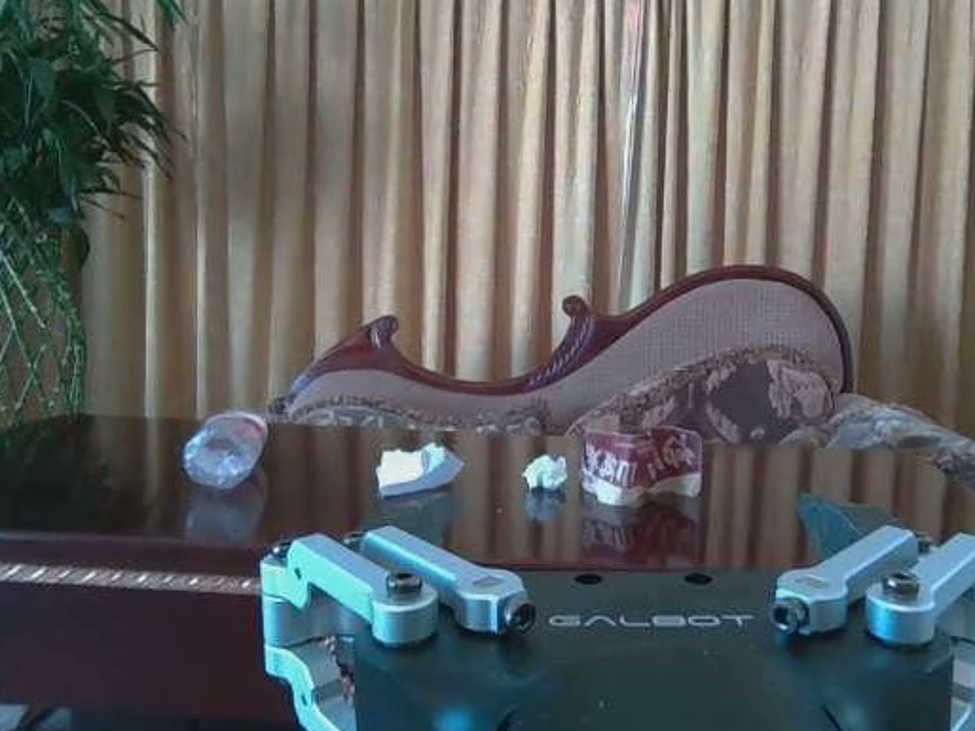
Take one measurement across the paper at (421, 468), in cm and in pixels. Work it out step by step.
Physical size: about 8.3 cm
Edge pixels: (376, 475), (461, 463)
Size in pixels = sqrt((461 - 376)^2 + (475 - 463)^2) = 86 px
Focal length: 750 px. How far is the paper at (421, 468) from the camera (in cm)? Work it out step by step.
Distance = focal length * physical size / size in pixels = 750 * 8.3 / 86 = 72.4 cm
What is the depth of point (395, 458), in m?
0.705
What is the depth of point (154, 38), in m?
2.677
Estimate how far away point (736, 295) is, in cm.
214.3
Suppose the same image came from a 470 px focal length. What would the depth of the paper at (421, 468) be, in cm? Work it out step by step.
Distance = focal length * physical size / size in pixels = 470 * 8.3 / 86 = 45.4 cm
